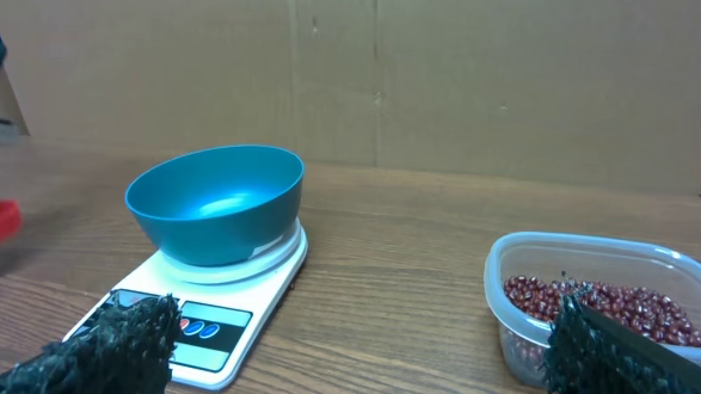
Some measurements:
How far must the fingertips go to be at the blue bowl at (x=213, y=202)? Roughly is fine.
16 inches
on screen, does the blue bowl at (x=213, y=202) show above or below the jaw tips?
above
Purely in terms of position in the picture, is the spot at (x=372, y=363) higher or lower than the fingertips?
lower
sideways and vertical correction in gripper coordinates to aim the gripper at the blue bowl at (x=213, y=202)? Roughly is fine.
7 inches left and 6 inches down
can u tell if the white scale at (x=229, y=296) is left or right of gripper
left
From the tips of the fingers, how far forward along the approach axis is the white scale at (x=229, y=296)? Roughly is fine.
8 inches
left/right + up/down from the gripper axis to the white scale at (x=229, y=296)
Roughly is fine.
5 inches left and 7 inches down
